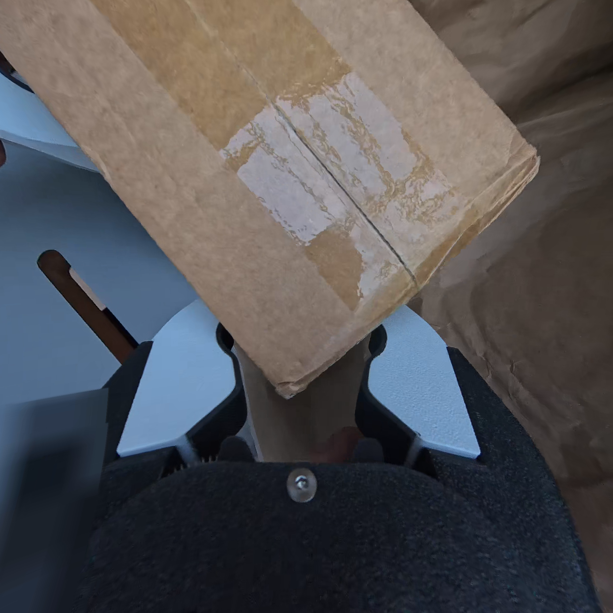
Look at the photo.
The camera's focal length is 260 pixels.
1. If I drew a straight line from the spot at pixel <135, 247> to the spot at pixel <1, 120>, how long would it be, in millimetres? Leave out the unit.
120
2. I'm trying to tell which is farther from the camera, the spot at pixel <176, 192> or the spot at pixel <1, 120>.
spot at pixel <1, 120>
3. camera distance: the spot at pixel <391, 129> less than the spot at pixel <431, 284>? Reply YES or NO.
YES.
